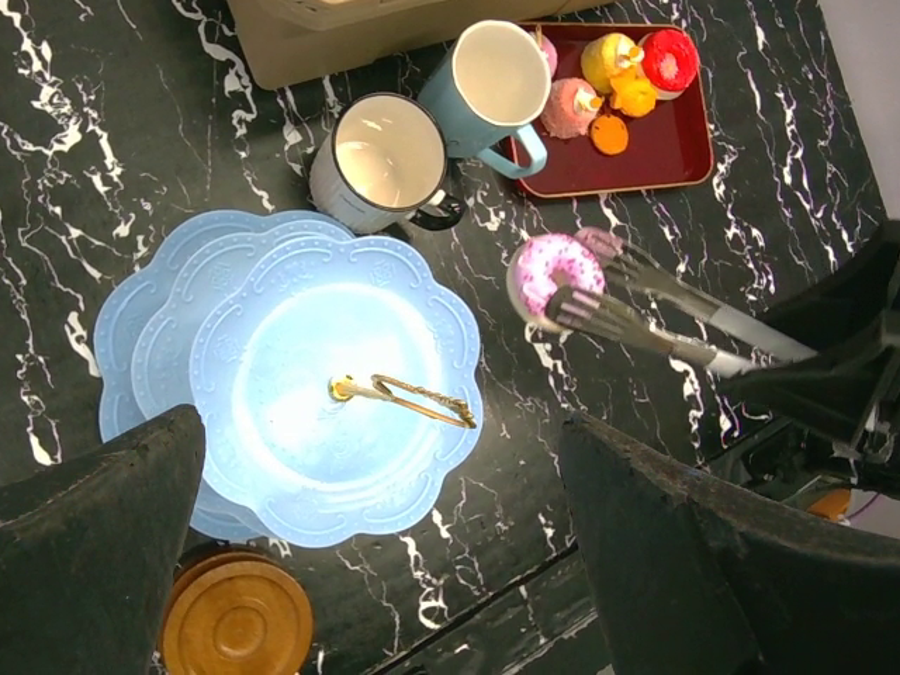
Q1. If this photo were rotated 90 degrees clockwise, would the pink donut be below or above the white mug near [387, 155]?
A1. below

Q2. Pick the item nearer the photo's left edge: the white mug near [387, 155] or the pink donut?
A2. the white mug

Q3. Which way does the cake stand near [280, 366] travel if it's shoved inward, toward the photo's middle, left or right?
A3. right

